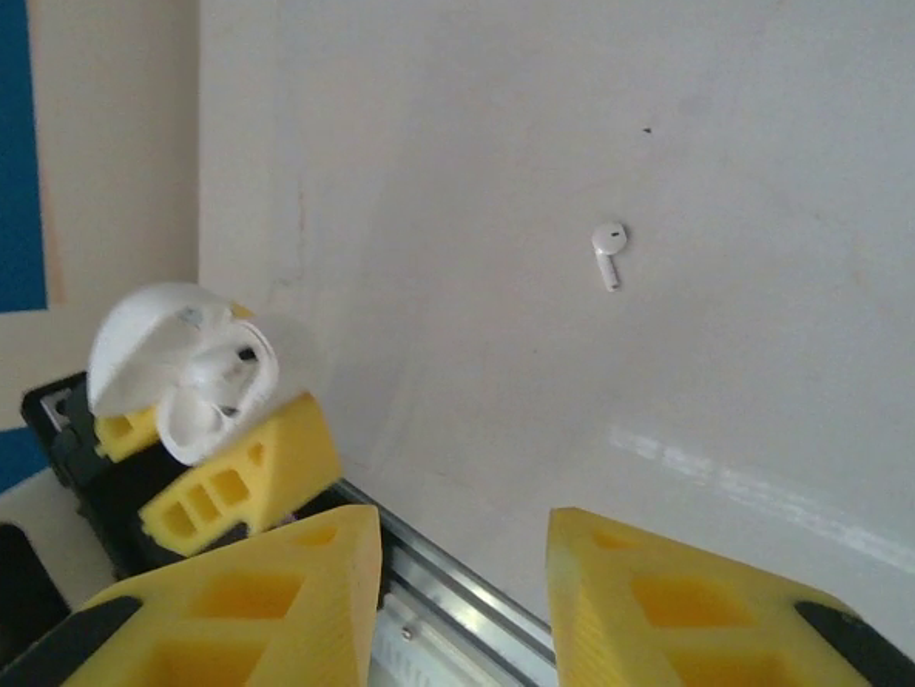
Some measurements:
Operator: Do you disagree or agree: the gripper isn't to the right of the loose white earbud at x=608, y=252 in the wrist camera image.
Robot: agree
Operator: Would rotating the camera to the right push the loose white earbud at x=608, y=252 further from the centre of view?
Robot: no
